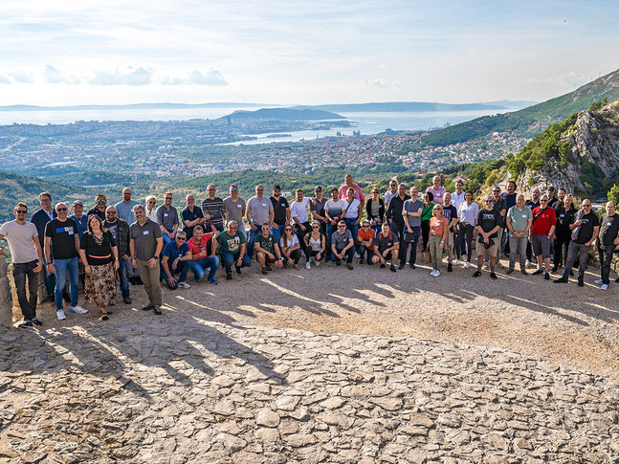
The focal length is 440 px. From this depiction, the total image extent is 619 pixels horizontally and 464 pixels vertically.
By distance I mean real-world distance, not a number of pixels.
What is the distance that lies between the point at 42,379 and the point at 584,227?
989 cm

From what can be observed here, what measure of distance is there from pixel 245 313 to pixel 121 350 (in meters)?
2.28

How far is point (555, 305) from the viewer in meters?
8.13

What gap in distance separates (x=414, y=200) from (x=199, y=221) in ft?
16.6

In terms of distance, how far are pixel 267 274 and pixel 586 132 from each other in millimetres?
63874

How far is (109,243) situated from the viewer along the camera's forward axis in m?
7.64

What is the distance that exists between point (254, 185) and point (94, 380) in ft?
232

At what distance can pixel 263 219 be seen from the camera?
10.7 metres

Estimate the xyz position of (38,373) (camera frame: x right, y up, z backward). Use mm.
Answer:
(-3373, -1767, -5572)

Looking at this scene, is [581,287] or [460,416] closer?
[460,416]

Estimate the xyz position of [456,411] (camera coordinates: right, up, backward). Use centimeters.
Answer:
(174, -212, -511)

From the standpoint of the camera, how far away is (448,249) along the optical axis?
33.6ft

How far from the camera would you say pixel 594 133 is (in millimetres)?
58316

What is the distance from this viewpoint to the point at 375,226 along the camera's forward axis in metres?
10.9

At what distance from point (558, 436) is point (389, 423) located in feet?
6.11

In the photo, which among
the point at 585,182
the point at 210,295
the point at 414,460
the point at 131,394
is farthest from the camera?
the point at 585,182

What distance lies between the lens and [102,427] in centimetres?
469

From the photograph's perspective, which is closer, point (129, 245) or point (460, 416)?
point (460, 416)

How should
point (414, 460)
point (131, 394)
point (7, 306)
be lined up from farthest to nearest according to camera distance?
point (7, 306) > point (131, 394) > point (414, 460)

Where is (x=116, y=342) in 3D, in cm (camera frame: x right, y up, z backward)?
(-282, -161, -650)

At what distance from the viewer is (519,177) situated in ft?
192

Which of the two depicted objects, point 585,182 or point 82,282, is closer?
point 82,282

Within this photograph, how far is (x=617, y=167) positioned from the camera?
58001 mm
